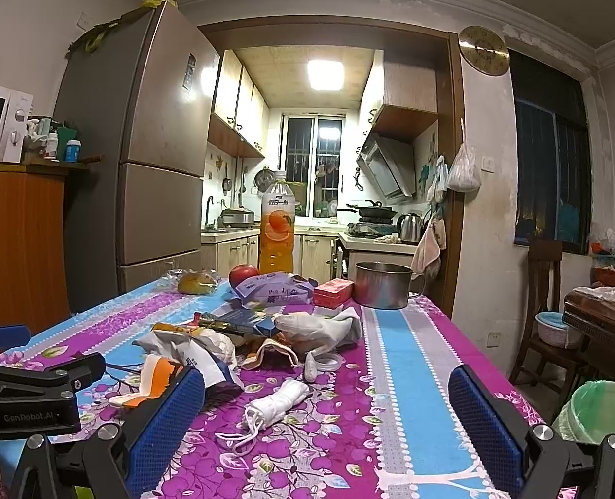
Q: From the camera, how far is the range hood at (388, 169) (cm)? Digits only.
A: 250.7
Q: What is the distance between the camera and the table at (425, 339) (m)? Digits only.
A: 0.491
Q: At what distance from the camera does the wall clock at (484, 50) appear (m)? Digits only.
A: 1.306
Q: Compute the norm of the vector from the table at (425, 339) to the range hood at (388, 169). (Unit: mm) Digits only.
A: 2243
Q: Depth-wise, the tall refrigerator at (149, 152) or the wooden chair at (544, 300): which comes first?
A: tall refrigerator
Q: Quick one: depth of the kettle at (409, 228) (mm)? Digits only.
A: 1896
